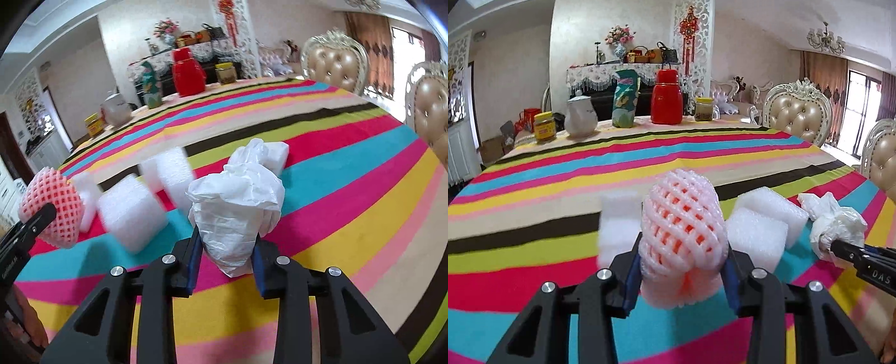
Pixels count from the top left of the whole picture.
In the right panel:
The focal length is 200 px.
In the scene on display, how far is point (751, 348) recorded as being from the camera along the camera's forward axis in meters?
0.042

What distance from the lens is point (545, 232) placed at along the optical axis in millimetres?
233

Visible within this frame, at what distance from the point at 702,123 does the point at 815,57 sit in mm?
5478

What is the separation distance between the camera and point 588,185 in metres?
0.352

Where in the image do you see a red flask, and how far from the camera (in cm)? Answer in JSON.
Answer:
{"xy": [666, 97], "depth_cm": 74.6}

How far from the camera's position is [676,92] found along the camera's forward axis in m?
0.756

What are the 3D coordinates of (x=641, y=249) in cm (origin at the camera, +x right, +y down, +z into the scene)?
(-1.6, 3.5, 9.5)

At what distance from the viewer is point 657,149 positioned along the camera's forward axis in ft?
1.708

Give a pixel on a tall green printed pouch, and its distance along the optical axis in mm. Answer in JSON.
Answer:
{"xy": [625, 99], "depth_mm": 695}

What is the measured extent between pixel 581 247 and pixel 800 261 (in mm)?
279

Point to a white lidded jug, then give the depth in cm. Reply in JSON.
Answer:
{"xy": [580, 117], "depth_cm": 58.6}

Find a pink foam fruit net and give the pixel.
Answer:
[683, 230]

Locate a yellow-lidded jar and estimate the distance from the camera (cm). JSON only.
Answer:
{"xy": [544, 127], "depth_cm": 59.2}

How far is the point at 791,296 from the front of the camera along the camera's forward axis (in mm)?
59

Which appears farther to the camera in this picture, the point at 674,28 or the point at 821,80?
the point at 821,80

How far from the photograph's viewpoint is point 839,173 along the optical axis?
1.473 ft

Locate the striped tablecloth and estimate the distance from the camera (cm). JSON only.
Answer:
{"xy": [651, 158], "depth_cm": 46.7}

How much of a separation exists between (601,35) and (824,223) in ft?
9.643

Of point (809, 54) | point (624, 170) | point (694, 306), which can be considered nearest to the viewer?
point (694, 306)

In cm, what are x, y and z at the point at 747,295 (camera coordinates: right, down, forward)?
(3.1, 4.7, 6.7)

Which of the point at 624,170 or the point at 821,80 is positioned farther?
the point at 821,80

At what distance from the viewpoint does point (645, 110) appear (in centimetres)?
233.6

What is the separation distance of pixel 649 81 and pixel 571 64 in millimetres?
1116
